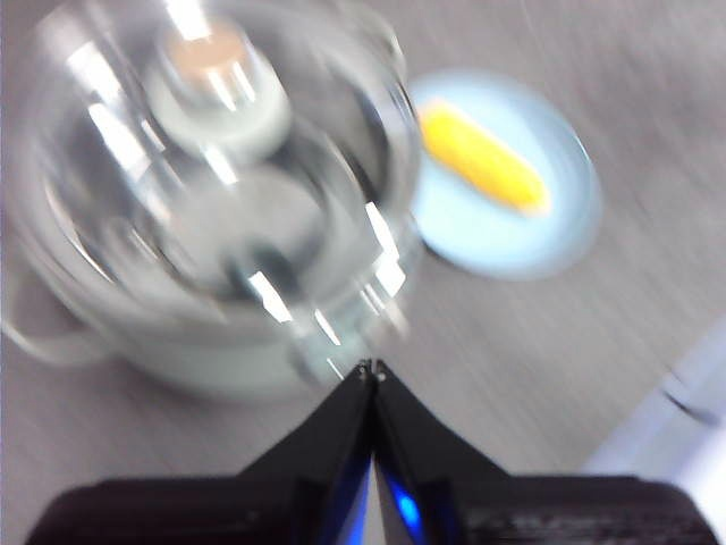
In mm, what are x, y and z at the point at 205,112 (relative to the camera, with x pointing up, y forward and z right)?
(82, 264, -85)

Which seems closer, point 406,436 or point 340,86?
point 406,436

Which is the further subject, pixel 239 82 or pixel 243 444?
pixel 243 444

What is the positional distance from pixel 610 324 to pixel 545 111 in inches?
8.38

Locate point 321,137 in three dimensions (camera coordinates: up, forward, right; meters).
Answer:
(0.105, 0.400, -0.039)

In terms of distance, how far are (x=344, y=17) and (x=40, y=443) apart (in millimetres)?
363

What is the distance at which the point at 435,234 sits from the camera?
44.7cm

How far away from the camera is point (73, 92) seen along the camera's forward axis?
320mm

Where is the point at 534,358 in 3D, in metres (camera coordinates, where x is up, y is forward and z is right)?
(-0.069, 0.420, 0.133)

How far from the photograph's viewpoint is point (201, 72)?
0.252 meters

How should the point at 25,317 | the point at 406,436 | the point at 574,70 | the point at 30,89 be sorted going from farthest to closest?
the point at 574,70 → the point at 25,317 → the point at 30,89 → the point at 406,436

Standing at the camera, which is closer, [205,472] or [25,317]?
[205,472]

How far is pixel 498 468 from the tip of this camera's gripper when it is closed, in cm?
5.5

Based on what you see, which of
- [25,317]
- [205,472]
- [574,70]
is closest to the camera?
[205,472]

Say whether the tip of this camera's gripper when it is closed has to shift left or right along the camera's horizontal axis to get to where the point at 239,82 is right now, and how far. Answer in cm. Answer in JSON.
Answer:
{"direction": "left", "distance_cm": 6.5}

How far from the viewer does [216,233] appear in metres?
0.388

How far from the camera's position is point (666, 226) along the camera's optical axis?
0.489 metres

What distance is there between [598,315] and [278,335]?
0.295 meters

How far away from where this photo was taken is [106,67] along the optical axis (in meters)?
0.330

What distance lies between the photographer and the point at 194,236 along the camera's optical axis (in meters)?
0.384

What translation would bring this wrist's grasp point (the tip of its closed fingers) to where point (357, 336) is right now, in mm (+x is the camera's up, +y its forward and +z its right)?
(-13, 193, -9)

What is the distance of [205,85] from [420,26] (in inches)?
14.87

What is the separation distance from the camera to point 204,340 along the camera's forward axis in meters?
0.265

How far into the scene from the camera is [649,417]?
409mm

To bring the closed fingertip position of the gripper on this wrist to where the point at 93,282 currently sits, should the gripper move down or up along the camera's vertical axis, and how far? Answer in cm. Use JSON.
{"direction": "up", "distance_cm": 2.2}

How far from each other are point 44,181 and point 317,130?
186mm

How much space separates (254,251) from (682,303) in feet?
1.214
